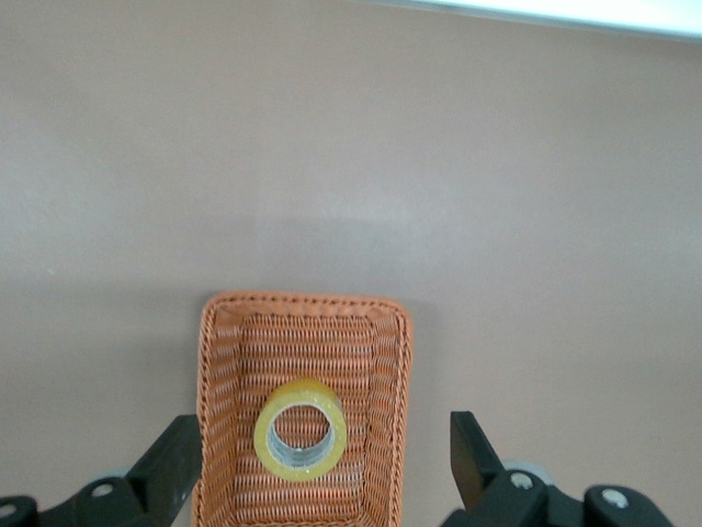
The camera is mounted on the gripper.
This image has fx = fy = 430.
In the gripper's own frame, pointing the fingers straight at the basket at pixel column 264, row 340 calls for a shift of 0.099 meters left and 0.080 meters down.
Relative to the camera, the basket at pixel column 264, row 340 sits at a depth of 0.541 meters.
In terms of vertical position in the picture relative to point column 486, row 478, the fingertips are further up.
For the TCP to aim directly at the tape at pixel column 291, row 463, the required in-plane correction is 0.062 meters left and 0.223 meters down.
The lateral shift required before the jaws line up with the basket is 0.099 meters left.
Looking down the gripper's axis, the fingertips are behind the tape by 0.331 meters.
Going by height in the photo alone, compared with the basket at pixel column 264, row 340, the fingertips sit lower.
